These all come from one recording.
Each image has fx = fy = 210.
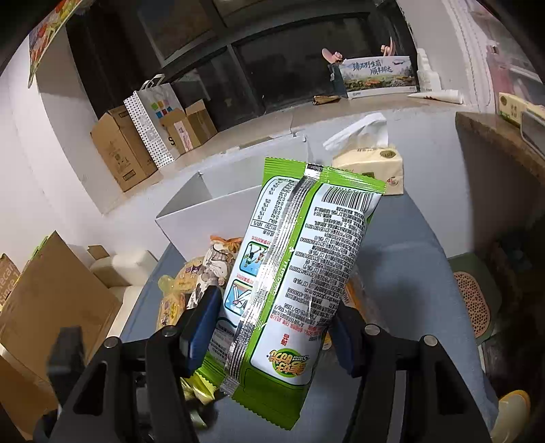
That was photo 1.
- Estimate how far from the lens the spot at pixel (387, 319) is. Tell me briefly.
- Roughly 7.6 inches.
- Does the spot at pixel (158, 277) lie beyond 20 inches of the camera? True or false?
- false
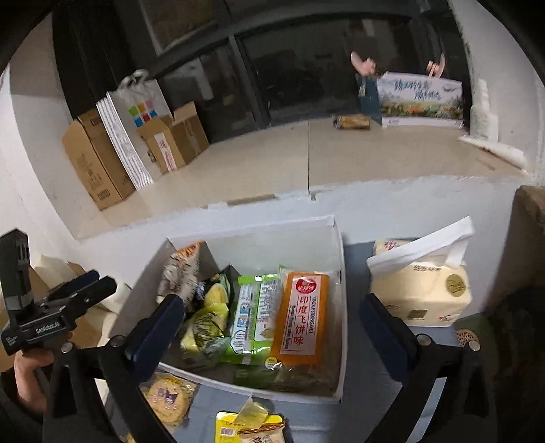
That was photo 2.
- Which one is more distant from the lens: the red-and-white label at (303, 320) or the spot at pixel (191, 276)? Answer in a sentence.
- The spot at pixel (191, 276) is deeper.
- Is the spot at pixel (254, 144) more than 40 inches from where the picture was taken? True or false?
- false
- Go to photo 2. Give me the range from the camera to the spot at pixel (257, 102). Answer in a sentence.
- I'd estimate 26.9 inches.
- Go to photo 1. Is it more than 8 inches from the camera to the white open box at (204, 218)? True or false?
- true
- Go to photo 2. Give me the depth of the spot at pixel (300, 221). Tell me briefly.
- About 10.6 inches.
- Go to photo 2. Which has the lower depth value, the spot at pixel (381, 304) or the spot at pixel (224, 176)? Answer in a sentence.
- That would be the spot at pixel (381, 304).
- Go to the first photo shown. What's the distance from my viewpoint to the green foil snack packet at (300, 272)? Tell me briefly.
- About 3.7 inches from the camera.
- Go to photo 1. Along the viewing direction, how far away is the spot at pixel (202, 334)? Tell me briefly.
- 3.2 inches, roughly.
